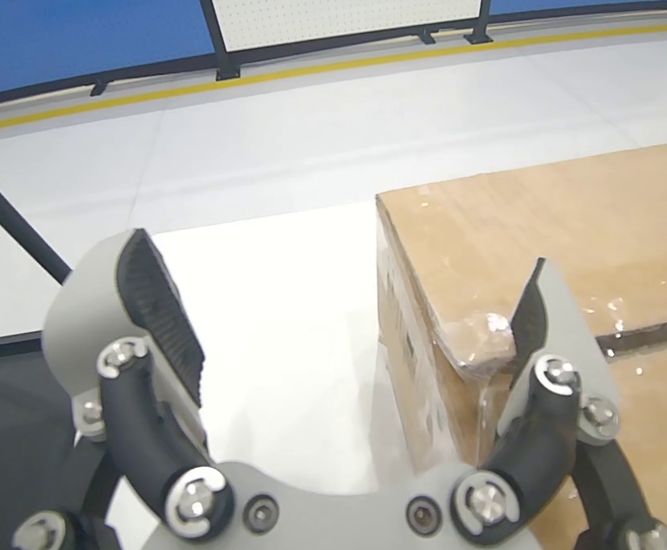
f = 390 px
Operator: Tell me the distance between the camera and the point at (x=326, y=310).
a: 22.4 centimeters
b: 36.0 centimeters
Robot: b: 36.0 centimeters
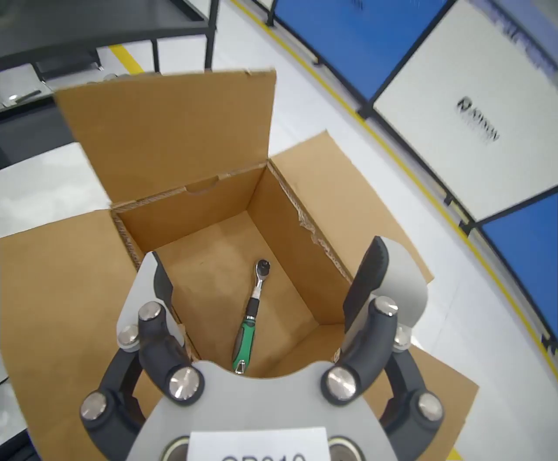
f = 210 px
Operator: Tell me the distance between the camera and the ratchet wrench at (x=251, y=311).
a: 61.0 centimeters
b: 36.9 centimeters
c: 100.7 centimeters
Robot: b: 36.9 centimeters
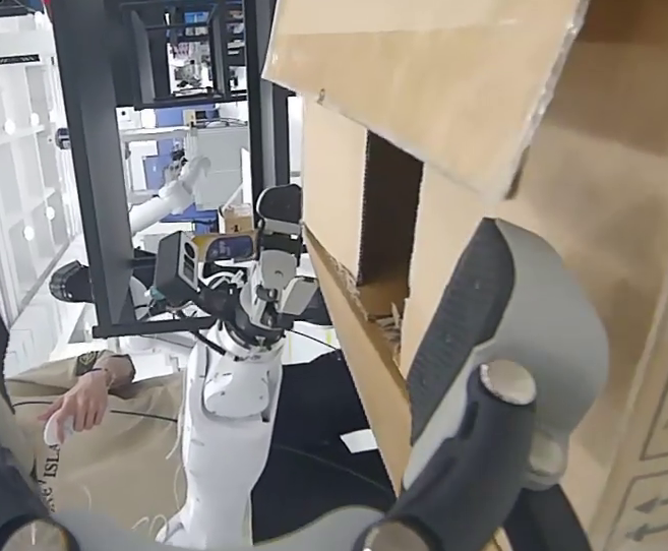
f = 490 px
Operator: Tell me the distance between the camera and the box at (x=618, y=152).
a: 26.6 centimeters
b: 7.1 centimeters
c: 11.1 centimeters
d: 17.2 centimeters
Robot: c: 11.1 centimeters
